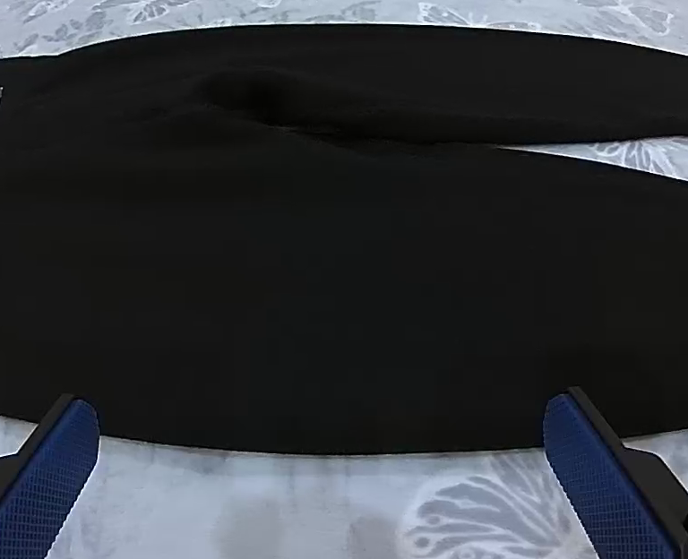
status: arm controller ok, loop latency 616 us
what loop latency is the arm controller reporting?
616 us

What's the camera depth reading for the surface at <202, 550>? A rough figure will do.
183 mm

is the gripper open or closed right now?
it's open, with its two blue pads wide apart.

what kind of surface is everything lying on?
a whitish patterned cloth

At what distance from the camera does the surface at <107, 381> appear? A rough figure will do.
223 mm

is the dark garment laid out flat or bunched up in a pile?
it's laid out mostly flat, with a few wrinkles.

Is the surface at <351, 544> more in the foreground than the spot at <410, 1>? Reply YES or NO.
YES

